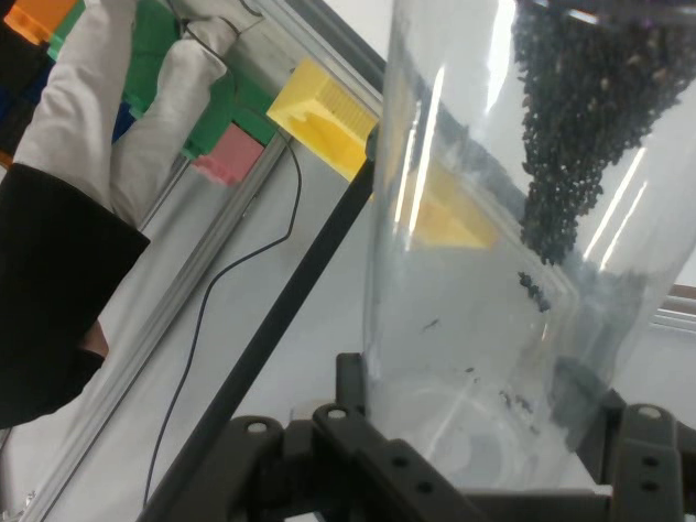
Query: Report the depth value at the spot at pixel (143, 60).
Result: approximately 220.5 centimetres
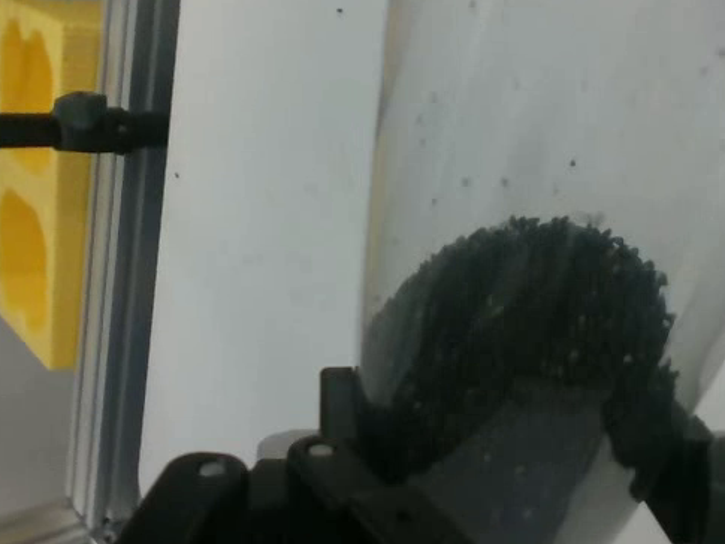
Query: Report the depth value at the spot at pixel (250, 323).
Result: approximately 50.8 centimetres
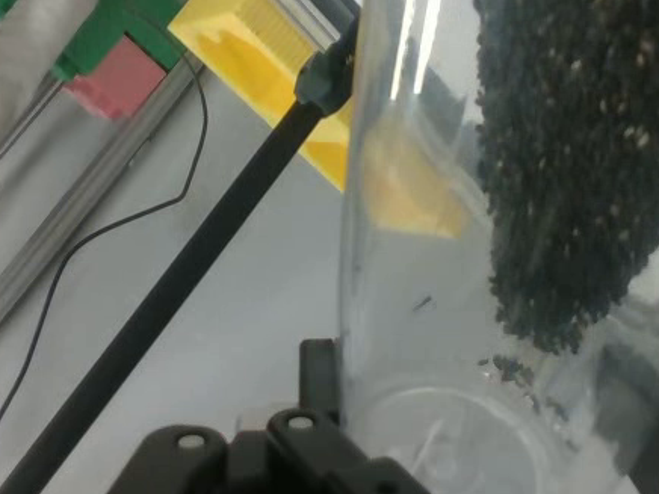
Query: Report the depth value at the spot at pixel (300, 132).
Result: approximately 61.6 centimetres
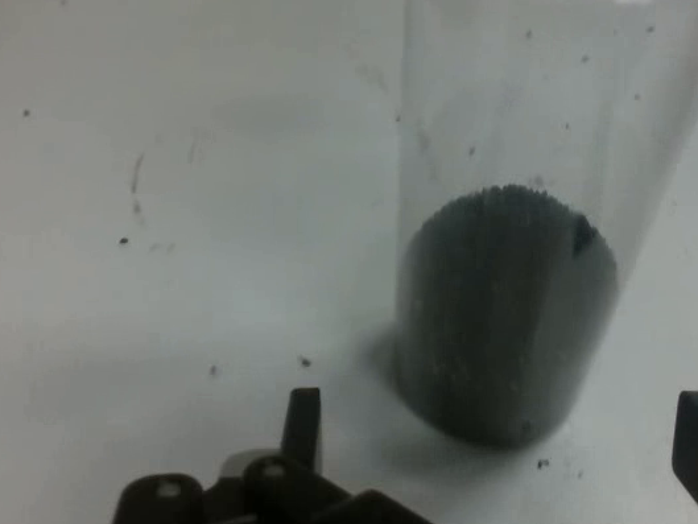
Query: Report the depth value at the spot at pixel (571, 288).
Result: approximately 20.5 centimetres
